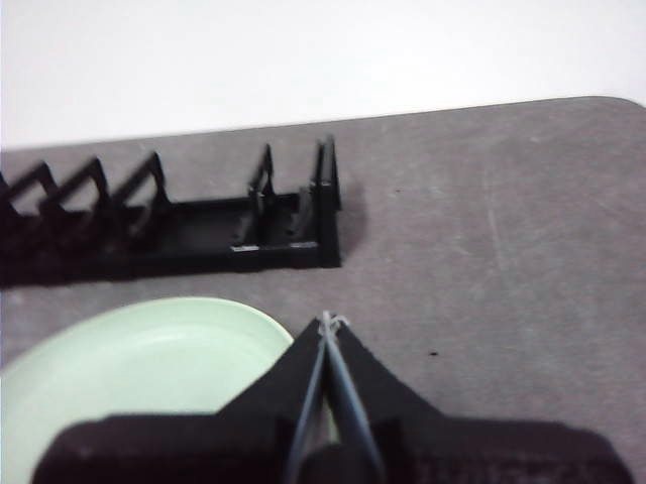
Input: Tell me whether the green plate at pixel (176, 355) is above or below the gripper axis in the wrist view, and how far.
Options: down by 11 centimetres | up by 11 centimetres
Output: down by 11 centimetres
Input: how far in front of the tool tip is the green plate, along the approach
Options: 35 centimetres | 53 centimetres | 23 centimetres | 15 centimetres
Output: 15 centimetres
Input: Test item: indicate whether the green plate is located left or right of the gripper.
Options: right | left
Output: left
